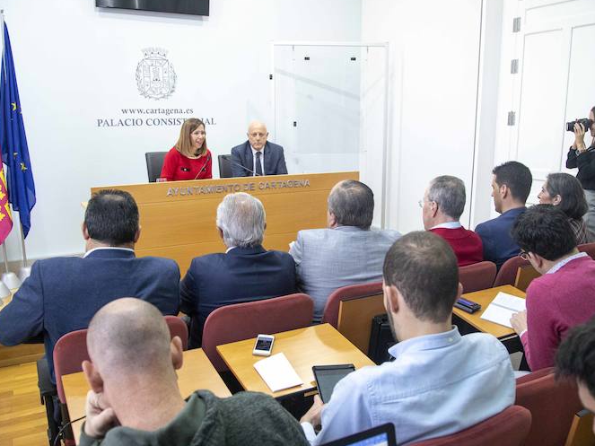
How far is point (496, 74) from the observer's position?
198 inches

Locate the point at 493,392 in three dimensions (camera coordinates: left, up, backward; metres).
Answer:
(-0.51, -0.44, -1.33)

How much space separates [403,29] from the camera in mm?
5977

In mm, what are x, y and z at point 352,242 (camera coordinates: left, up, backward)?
(-278, -100, -2644)

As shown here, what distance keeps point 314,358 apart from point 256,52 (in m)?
4.88

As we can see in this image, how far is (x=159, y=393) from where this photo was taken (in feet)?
3.44

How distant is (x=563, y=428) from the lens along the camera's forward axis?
162cm

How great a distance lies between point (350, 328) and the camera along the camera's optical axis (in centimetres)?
239

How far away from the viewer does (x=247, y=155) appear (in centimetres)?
513

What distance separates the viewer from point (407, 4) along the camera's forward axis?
19.2ft

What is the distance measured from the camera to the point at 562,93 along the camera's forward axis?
14.5 ft

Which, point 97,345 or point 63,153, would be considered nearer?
point 97,345

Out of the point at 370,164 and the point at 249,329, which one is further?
the point at 370,164

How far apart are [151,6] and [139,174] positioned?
1.73 m

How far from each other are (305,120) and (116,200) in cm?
423

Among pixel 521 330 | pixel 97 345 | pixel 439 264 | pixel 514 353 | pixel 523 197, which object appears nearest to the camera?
pixel 97 345

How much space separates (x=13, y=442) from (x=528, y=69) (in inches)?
188

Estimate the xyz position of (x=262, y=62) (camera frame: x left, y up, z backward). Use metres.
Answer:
(0.40, 1.87, -6.20)

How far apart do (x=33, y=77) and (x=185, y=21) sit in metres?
1.65

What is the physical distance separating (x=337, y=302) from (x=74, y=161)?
13.3 ft

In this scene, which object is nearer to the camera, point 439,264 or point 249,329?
point 439,264

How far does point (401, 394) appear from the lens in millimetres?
1246

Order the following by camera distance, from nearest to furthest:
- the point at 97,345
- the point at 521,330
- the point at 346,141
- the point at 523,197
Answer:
the point at 97,345 → the point at 521,330 → the point at 523,197 → the point at 346,141
